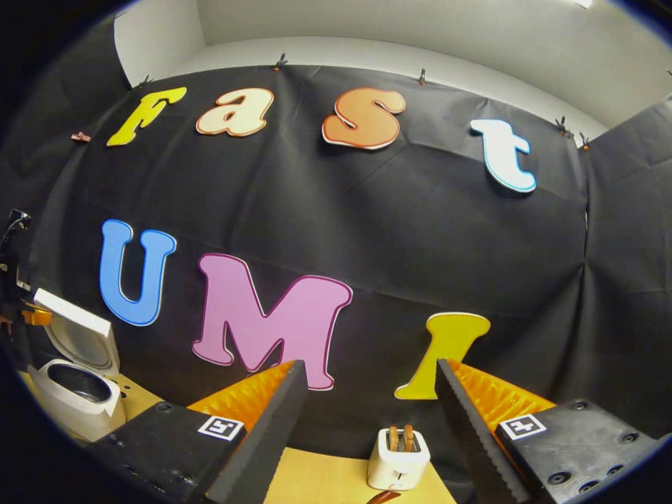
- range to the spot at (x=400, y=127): 0.634m
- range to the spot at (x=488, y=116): 0.660m
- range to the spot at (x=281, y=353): 0.530m
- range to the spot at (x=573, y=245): 0.513m
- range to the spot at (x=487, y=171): 0.572m
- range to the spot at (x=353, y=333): 0.532m
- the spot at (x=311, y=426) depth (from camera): 0.547m
